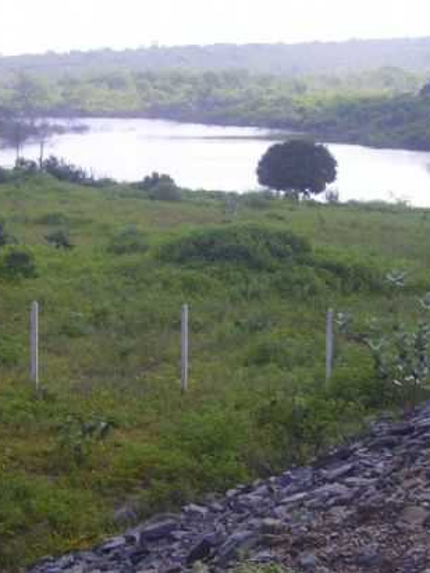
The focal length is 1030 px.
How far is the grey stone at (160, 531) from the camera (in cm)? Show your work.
Edge pixels: (139, 538), (177, 523)
Physical span ≈ 23.8 cm
Span in the image = √((177 − 139)² + (538 − 523)²) = 41 px
Distance from the camera = focal length × physical span / span in the image = 1030 × 23.8 / 41 = 597.9 cm
